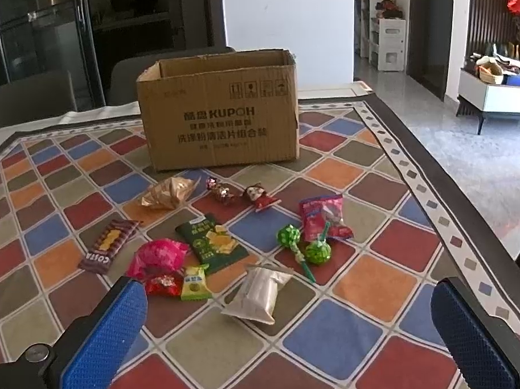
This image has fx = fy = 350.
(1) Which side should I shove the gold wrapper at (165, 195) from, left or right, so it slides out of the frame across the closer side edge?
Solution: Right
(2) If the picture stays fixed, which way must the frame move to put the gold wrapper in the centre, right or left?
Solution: Left
